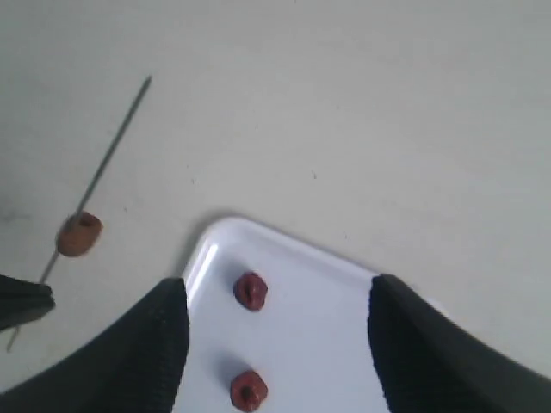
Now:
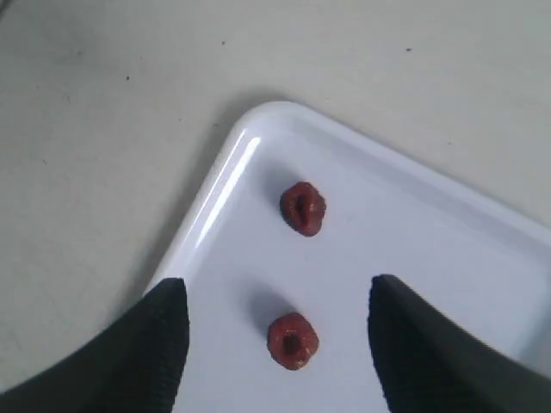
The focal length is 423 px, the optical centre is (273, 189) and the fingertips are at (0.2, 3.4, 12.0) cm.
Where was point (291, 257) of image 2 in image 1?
[245, 329]
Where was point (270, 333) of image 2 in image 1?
[232, 387]
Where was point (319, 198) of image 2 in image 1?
[260, 283]
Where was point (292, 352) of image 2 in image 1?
[247, 399]
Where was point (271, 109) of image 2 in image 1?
[226, 224]
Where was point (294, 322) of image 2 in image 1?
[249, 377]
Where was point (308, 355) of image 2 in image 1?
[259, 401]
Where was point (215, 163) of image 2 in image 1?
[188, 263]
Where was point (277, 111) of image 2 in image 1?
[231, 224]
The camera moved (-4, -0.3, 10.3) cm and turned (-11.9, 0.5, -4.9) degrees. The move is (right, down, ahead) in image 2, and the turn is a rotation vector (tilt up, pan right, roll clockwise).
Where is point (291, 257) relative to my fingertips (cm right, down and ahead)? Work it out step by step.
Same point in image 1: (245, 329)
Lens distortion: small
Without the rotation = (245, 329) rotated by (11.9, -0.5, 4.9) degrees = (235, 234)
Shift in x = 235 - 291 = -56 px
Pixels from centre = 235 - 273 = -38 px
Depth = (focal length * move right - pixels from centre * move ahead) / shift = (423 * (-4) - (-38) * 10.3) / (-56) = (-1692 - (-391.4)) / (-56) = -1300.6 / (-56) = 23.2 cm
Right of the camera = (x - centre x) * depth / focal length = (291 - 273) * 23.2 / 423 = 1.0 cm
Down from the camera = (y - centre y) * depth / focal length = (257 - 189) * 23.2 / 423 = 3.7 cm
Offset = (right, down, depth) - fingertips = (1.0, 3.7, 23.2) - (0.2, 3.4, 12.0) = (0.8, 0.3, 11.2) cm
Is that point where the fingertips would close? no
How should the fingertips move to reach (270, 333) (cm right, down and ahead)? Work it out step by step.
Same point in image 1: (232, 387)
Lens distortion: small
Without the rotation = (232, 387) rotated by (11.9, -0.5, 4.9) degrees = (219, 284)
Shift in x = 219 - 270 = -51 px
Pixels from centre = 219 - 273 = -54 px
Depth = (focal length * move right - pixels from centre * move ahead) / shift = (423 * (-4) - (-54) * 10.3) / (-51) = (-1692 - (-556.2)) / (-51) = -1135.8 / (-51) = 22.3 cm
Right of the camera = (x - centre x) * depth / focal length = (270 - 273) * 22.3 / 423 = -0.2 cm
Down from the camera = (y - centre y) * depth / focal length = (333 - 189) * 22.3 / 423 = 7.6 cm
Offset = (right, down, depth) - fingertips = (-0.2, 7.6, 22.3) - (0.2, 3.4, 12.0) = (-0.4, 4.2, 10.3) cm
Is that point where the fingertips would close? no
